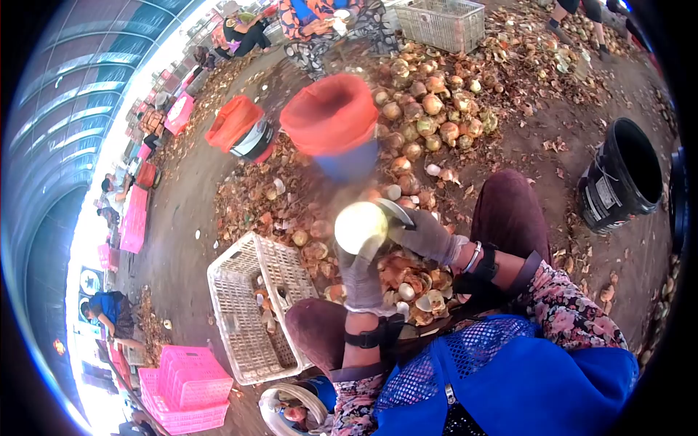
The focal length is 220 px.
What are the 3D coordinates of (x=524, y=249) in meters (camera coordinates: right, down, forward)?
(0.319, 0.081, 0.302)

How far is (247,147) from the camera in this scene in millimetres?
1144

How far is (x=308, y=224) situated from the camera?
0.996 metres

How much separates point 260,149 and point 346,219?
104.6 cm

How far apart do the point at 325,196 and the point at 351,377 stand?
792 millimetres

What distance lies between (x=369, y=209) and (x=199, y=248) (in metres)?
1.535

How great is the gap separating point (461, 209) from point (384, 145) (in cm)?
40.9

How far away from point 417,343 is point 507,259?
258 millimetres

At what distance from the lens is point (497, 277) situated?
0.282 metres

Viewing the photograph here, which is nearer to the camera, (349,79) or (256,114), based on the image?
(349,79)

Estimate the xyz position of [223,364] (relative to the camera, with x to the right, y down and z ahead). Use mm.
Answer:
(-741, 954, 921)

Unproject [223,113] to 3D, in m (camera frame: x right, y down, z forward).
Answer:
(-0.743, -0.546, 1.118)

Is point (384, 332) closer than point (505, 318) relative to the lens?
No

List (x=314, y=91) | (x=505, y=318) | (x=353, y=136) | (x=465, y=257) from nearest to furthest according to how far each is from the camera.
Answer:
(x=505, y=318), (x=465, y=257), (x=353, y=136), (x=314, y=91)

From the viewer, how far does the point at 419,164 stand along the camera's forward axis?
2.885 ft

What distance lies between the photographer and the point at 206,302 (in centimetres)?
116.2

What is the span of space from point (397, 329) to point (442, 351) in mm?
121

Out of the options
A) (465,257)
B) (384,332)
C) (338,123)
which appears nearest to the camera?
(465,257)

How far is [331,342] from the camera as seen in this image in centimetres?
37.2

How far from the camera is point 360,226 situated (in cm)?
35.1

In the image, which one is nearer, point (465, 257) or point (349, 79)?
point (465, 257)

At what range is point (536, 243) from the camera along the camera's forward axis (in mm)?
297

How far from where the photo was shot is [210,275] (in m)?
0.814
